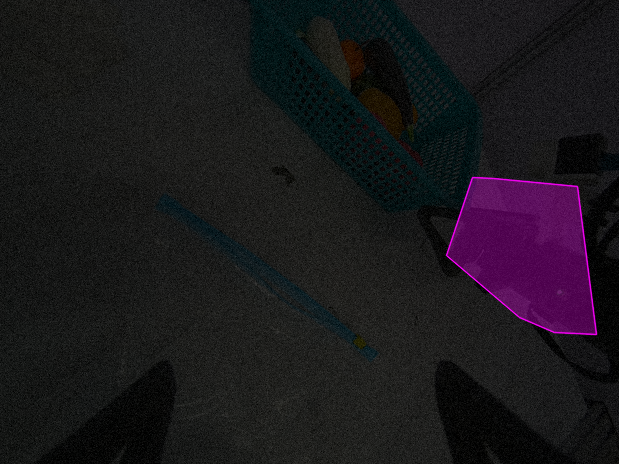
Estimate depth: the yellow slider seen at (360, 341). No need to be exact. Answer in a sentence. From the lens, the yellow slider seen at (360, 341) is about 0.30 metres away.
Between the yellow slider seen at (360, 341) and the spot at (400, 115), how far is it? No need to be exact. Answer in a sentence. The 3D distance between the spot at (400, 115) and the yellow slider seen at (360, 341) comes to 0.31 metres.
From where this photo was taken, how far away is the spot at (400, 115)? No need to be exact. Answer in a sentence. Relative to the camera, the spot at (400, 115) sits at a depth of 0.40 metres.
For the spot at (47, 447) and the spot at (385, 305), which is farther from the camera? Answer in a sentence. Measured from the camera, the farther of the spot at (47, 447) and the spot at (385, 305) is the spot at (385, 305).
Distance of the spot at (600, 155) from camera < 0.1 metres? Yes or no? No
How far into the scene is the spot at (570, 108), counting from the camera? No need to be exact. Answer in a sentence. From where the picture was taken, the spot at (570, 108) is about 0.58 metres away.
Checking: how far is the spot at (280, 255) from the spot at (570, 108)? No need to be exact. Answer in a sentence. The estimated distance from the spot at (570, 108) to the spot at (280, 255) is 0.73 metres.
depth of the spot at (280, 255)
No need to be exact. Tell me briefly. The depth at the spot at (280, 255) is 0.29 metres.
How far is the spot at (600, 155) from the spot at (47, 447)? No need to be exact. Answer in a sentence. The straight-line distance between the spot at (600, 155) and the spot at (47, 447) is 0.45 metres.
